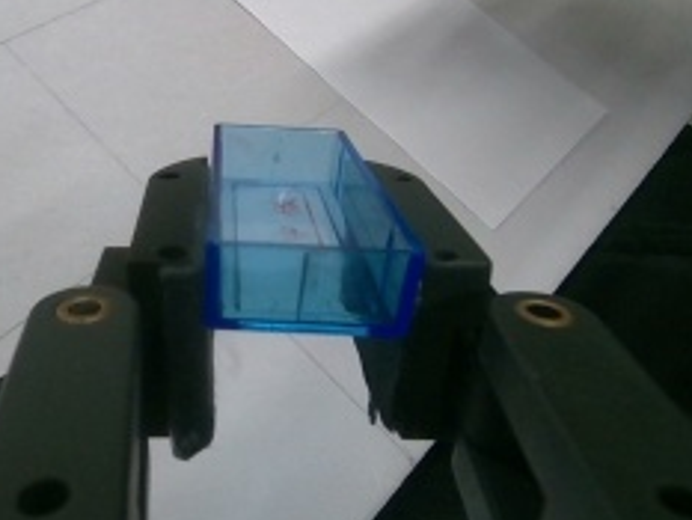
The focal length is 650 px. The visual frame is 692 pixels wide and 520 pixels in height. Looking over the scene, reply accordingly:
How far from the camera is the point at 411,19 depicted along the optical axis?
0.303 metres

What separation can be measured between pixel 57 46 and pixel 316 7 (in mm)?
114

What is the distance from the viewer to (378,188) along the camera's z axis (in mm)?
108

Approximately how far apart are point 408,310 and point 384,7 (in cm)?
24.2

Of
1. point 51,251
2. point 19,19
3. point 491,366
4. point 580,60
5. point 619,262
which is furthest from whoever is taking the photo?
point 580,60

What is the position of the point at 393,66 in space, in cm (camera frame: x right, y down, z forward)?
(1.9, -8.2, 28.3)

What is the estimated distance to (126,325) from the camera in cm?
7.4

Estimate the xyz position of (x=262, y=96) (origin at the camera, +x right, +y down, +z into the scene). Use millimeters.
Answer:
(-32, -63, 247)

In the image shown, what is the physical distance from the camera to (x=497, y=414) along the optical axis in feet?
0.282

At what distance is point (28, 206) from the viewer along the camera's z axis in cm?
18.7

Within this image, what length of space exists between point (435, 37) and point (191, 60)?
0.117m

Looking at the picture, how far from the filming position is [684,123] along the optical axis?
0.339 meters

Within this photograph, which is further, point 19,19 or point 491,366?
point 19,19

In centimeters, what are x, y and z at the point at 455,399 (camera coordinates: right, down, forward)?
(1.5, 2.0, 9.8)

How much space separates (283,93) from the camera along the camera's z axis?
0.252 metres

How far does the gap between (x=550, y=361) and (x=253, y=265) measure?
0.124ft

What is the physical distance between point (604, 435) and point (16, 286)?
0.528ft

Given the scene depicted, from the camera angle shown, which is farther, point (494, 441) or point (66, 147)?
point (66, 147)

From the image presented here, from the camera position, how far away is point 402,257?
0.089 metres

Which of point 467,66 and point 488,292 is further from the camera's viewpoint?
point 467,66

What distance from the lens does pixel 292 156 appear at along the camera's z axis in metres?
0.132

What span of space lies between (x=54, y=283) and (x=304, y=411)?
0.272 feet

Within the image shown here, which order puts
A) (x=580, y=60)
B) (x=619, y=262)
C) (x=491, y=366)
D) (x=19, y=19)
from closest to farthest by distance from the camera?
(x=491, y=366) → (x=19, y=19) → (x=619, y=262) → (x=580, y=60)
